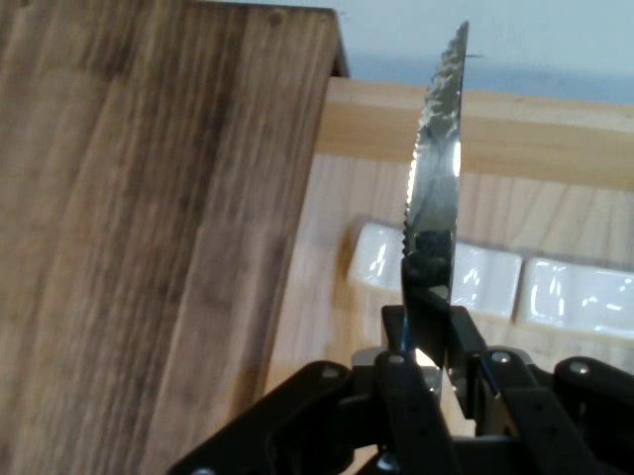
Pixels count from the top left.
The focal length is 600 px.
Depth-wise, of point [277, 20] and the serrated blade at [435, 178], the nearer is the serrated blade at [435, 178].
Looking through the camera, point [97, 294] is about 318 mm away.
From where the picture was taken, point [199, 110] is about 334 mm away.
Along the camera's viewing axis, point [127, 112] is 341 mm out.
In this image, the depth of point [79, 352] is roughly 312 mm.
